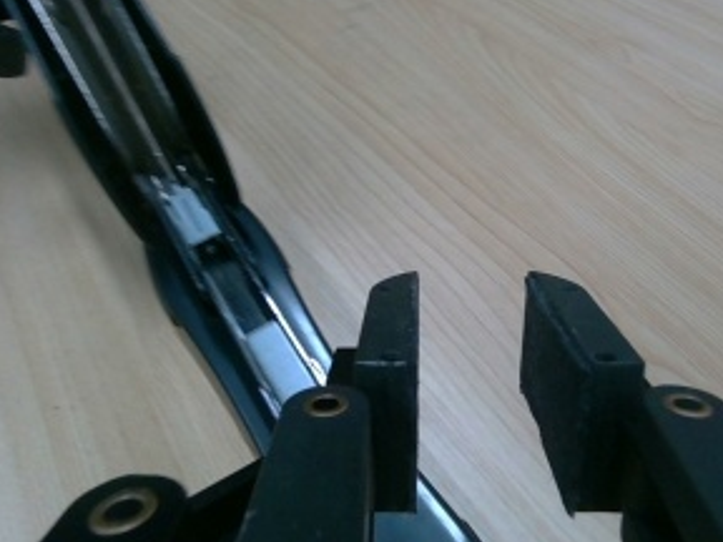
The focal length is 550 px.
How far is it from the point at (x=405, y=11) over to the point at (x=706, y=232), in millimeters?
Close to 258 millimeters.
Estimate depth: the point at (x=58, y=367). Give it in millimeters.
Maybe 237 millimeters.
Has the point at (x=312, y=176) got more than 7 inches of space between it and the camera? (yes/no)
Yes
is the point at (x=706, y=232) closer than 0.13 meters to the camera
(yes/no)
No
